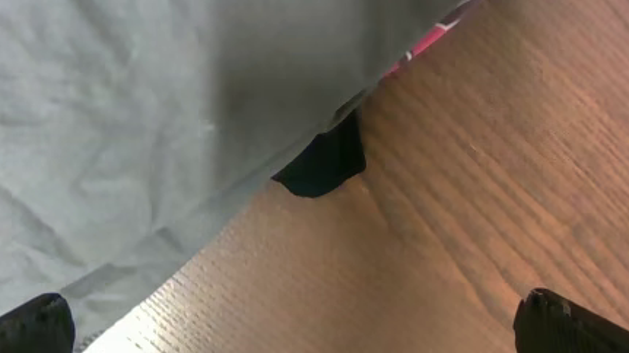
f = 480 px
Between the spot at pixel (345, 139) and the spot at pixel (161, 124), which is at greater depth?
the spot at pixel (345, 139)
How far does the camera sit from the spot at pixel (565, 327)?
8.3 cm
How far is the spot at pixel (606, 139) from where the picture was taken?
29.3 cm
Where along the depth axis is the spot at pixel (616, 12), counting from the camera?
29.2 cm
